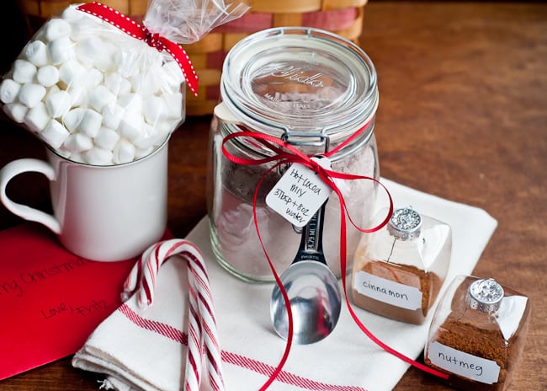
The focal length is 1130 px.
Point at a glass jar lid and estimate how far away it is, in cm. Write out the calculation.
Location: (300, 83)
Endpoints: (222, 74), (377, 93)
Span in pixels = √((377 - 222)² + (93 - 74)²) = 156 px
Real span ≈ 10.2 cm
Depth = focal length × real span / span in pixels = 1130 × 10.2 / 156 = 73.9 cm
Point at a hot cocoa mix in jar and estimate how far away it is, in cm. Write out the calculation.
Location: (308, 121)
Endpoints: (255, 281), (318, 30)
Span in pixels = √((318 - 255)² + (281 - 30)²) = 259 px
Real span ≈ 16.9 cm
Depth = focal length × real span / span in pixels = 1130 × 16.9 / 259 = 73.7 cm
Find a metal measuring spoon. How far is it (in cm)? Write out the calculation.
Location: (307, 289)
Endpoints: (302, 343), (322, 205)
Span in pixels = √((322 - 302)² + (343 - 205)²) = 139 px
Real span ≈ 9.2 cm
Depth = focal length × real span / span in pixels = 1130 × 9.2 / 139 = 74.8 cm
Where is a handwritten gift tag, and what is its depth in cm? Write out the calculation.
Location: (299, 193)
Endpoints: (281, 215), (327, 159)
Span in pixels = √((327 - 281)² + (215 - 159)²) = 72 px
Real span ≈ 4.6 cm
Depth = focal length × real span / span in pixels = 1130 × 4.6 / 72 = 72.2 cm
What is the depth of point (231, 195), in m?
0.746
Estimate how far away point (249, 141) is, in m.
0.724
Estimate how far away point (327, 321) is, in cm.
74.2
